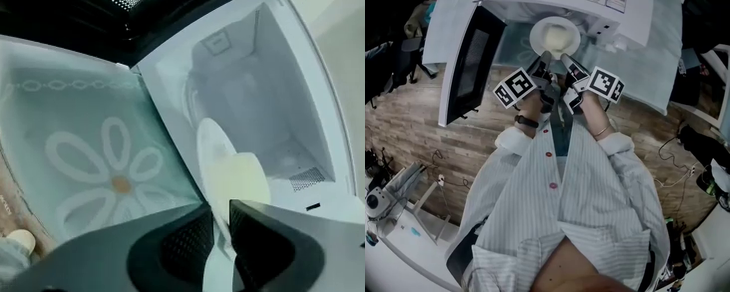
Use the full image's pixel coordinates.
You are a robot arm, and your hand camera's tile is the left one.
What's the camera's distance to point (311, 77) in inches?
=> about 4.9 inches
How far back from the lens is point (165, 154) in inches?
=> about 9.3 inches
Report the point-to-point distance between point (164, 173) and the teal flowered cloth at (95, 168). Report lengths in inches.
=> about 3.7 inches
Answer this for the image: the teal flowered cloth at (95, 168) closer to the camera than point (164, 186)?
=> yes
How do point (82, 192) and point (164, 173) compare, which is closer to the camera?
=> point (82, 192)
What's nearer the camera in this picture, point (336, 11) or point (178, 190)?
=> point (178, 190)
